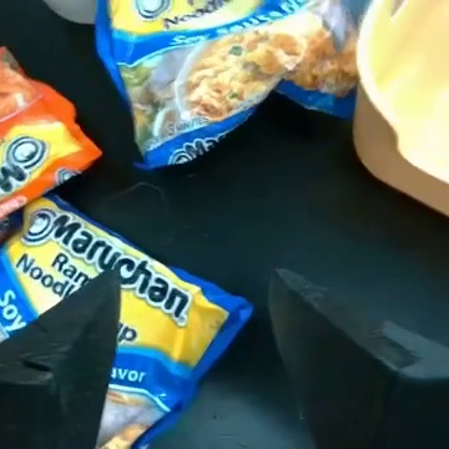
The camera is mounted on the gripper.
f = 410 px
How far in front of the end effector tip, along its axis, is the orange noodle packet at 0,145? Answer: 114 mm
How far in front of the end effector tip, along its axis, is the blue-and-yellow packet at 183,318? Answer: 62 mm
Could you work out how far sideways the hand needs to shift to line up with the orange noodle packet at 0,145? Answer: 95 mm left
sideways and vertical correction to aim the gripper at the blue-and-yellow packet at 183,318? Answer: 2 mm left and 50 mm down
